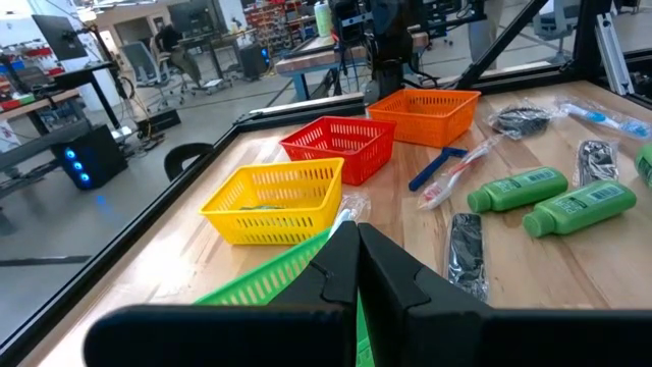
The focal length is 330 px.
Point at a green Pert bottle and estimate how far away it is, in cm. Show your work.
Position in the image: (583, 207)
Endpoints: (525, 229), (629, 189)
Apparent size = √((629 − 525)² + (229 − 189)²) = 111 px
Actual size ≈ 10.1 cm
Depth = focal length × actual size ÷ apparent size = 330 × 10.1 ÷ 111 = 30.0 cm
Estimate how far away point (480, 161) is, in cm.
44.4
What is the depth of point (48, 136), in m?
2.68
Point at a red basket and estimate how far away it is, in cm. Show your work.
Position in the image: (338, 130)
Endpoints: (280, 142), (390, 155)
Apparent size = √((390 − 280)² + (155 − 142)²) = 111 px
Actual size ≈ 16.9 cm
Depth = focal length × actual size ÷ apparent size = 330 × 16.9 ÷ 111 = 50.2 cm
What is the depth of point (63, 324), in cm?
34.1
